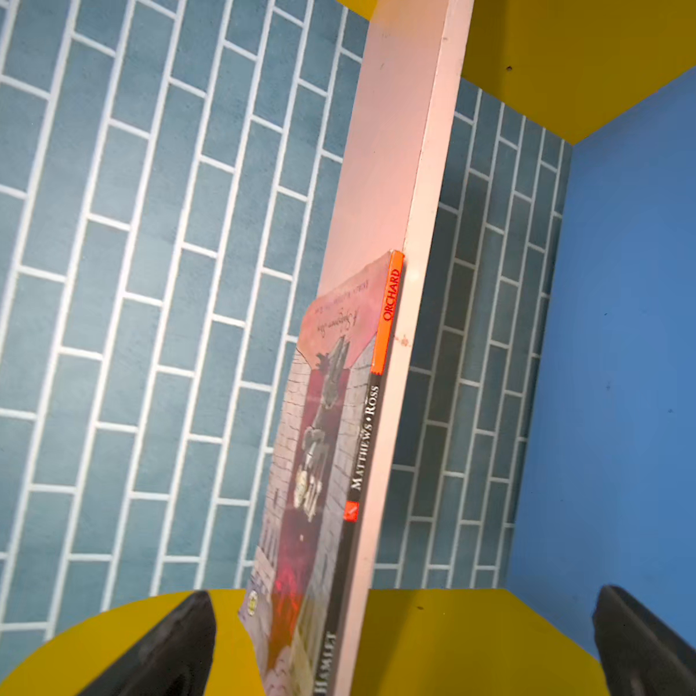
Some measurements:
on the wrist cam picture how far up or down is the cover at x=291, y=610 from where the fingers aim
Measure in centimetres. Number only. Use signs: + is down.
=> 7.8
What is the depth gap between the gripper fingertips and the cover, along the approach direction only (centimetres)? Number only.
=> 4.8
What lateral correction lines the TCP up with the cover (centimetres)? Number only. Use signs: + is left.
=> 5.0
